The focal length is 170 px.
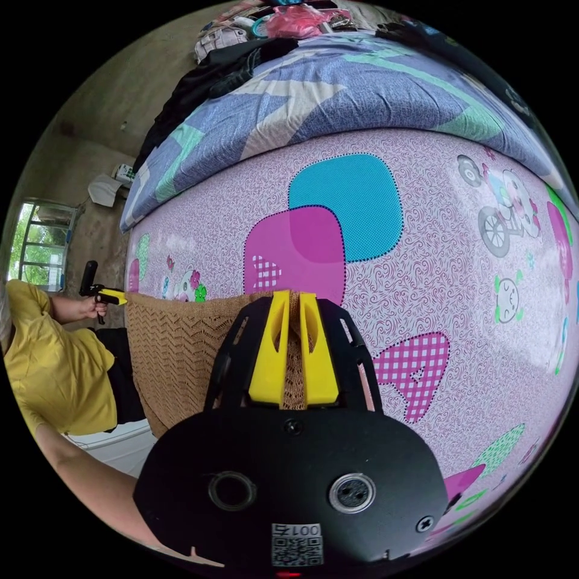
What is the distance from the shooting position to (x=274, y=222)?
206 mm

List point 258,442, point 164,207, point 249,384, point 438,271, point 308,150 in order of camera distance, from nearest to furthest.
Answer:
point 258,442, point 249,384, point 438,271, point 308,150, point 164,207

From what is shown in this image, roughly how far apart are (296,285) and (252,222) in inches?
4.37

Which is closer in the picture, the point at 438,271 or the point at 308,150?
the point at 438,271

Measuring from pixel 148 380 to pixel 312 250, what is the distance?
54.6cm

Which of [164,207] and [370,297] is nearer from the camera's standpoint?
[370,297]

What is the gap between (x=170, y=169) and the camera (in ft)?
0.831

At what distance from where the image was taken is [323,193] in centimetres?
18.0

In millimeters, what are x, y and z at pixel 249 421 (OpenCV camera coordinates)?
(-14, 41, 45)

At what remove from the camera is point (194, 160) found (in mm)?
220

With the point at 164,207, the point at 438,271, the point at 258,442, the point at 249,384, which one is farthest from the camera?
the point at 164,207

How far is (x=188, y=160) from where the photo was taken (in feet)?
0.740

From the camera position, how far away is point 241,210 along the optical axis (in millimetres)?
229

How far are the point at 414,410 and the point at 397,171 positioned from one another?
27.1 centimetres

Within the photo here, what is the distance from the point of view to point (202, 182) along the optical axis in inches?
10.91

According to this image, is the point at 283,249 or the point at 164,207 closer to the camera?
the point at 283,249

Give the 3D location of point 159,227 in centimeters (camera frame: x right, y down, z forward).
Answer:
(-34.4, -17.6, 34.4)

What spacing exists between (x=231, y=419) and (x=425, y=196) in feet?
0.782

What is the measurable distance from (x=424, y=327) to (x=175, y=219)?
476 millimetres

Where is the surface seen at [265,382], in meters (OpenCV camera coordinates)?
(-0.011, 0.035, 0.064)

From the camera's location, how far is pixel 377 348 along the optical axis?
0.154m

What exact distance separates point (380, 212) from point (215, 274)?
23.8 centimetres

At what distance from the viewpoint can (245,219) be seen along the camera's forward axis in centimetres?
22.6
